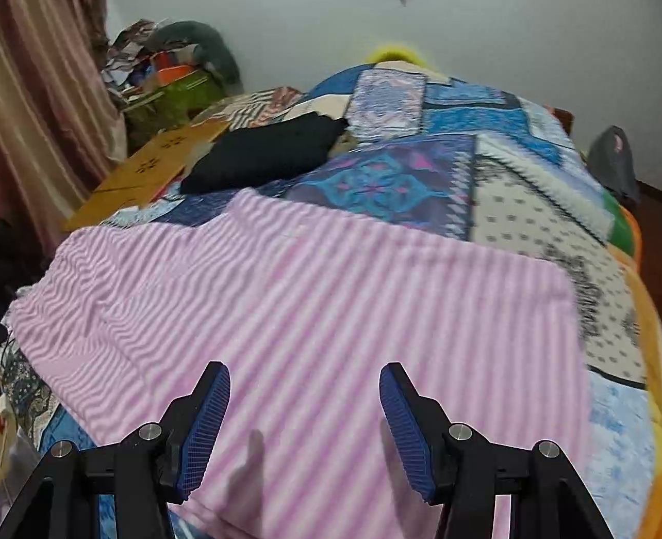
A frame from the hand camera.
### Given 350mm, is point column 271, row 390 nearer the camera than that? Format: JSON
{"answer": true}

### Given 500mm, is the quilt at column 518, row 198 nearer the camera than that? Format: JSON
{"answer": true}

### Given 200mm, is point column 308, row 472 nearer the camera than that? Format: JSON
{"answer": true}

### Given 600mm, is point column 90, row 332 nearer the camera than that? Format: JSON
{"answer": true}

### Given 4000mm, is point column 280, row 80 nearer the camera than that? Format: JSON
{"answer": true}

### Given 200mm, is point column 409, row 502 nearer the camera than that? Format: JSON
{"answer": true}

